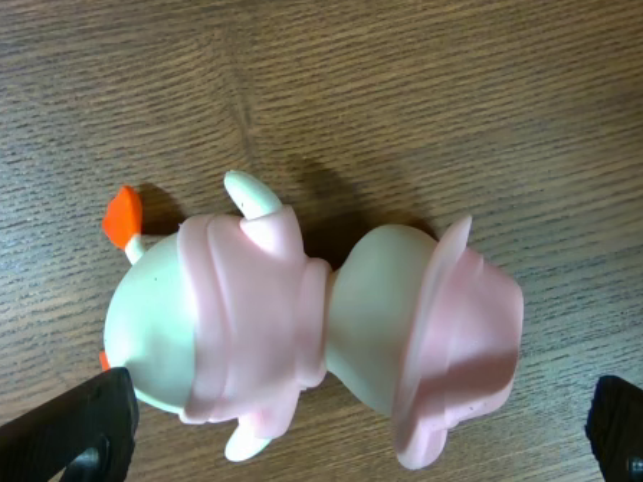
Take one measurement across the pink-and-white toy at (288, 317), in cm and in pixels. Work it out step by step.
Physical size: about 10.0 cm
Edge pixels: (108, 309), (519, 329)
Size in the image = sqrt((519 - 108)^2 + (329 - 309)^2) = 411 px
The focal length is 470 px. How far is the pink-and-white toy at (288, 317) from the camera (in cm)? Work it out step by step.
Distance from the camera = focal length * physical size / size in the image = 470 * 10.0 / 411 = 11.4 cm
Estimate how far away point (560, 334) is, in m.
0.166
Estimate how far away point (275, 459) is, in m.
0.157
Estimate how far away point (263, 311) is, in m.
0.111
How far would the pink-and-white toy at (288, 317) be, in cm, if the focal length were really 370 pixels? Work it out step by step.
Distance from the camera = focal length * physical size / size in the image = 370 * 10.0 / 411 = 9.0 cm
